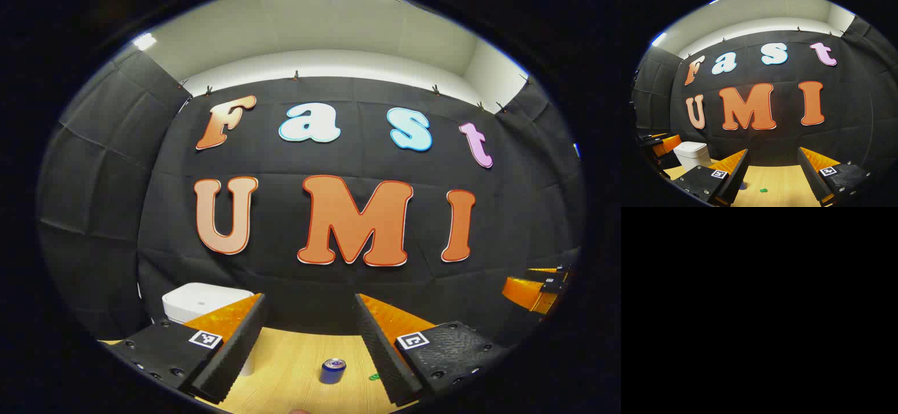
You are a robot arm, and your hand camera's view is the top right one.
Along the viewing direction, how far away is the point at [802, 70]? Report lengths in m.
0.585 metres.

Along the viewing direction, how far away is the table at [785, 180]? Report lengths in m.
0.420 metres.

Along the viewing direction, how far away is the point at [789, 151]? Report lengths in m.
0.577 metres.

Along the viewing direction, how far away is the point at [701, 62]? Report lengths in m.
0.691 metres.

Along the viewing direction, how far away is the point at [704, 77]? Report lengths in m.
0.682 metres.

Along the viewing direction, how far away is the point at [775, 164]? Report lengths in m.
0.594 metres.

